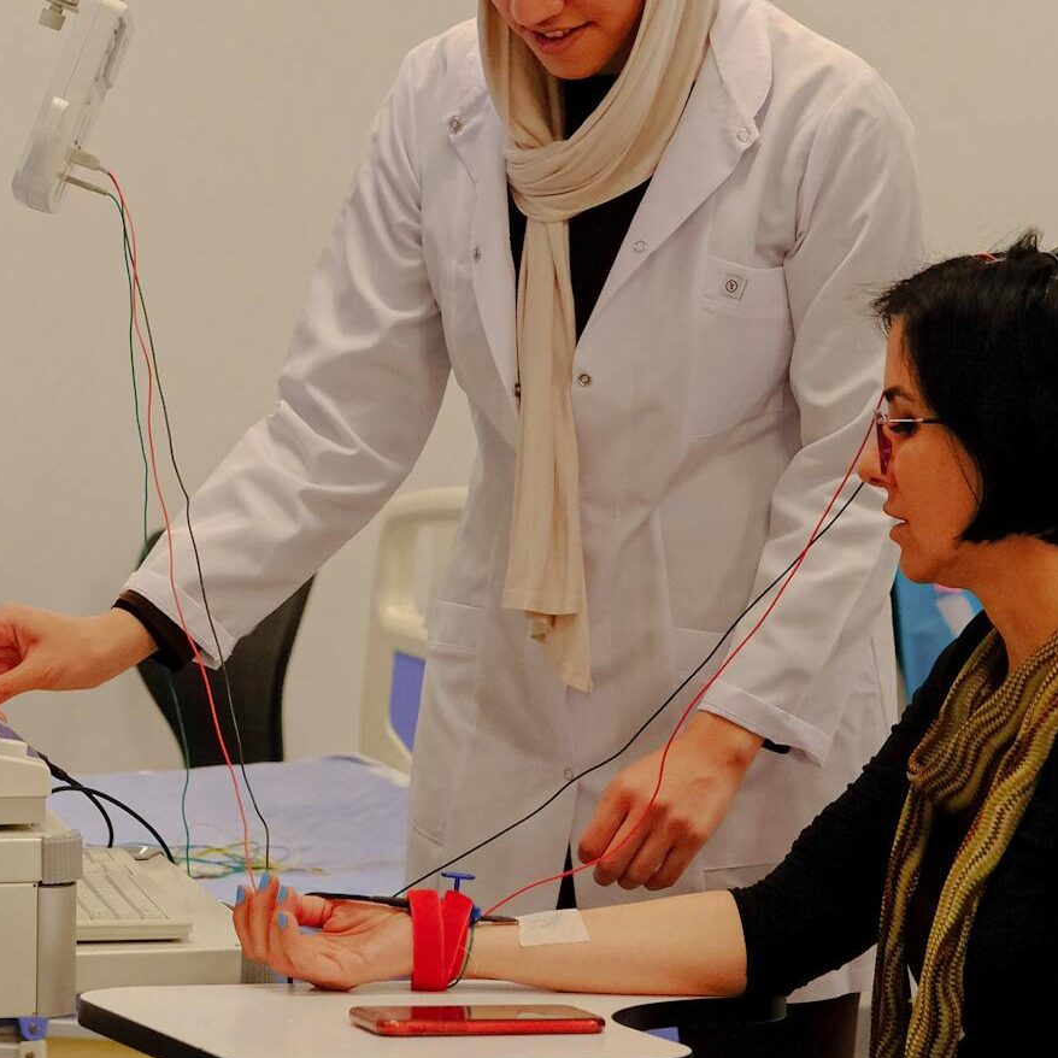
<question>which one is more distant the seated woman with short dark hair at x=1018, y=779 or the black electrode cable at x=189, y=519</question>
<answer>I think the black electrode cable.</answer>
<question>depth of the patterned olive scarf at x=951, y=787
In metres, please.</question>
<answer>Roughly 2.115 metres from the viewpoint.</answer>
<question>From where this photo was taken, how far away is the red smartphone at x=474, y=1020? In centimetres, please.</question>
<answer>It's about 199.2 centimetres away.</answer>
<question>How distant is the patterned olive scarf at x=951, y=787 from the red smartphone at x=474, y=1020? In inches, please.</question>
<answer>Looks like 14.6 inches.</answer>
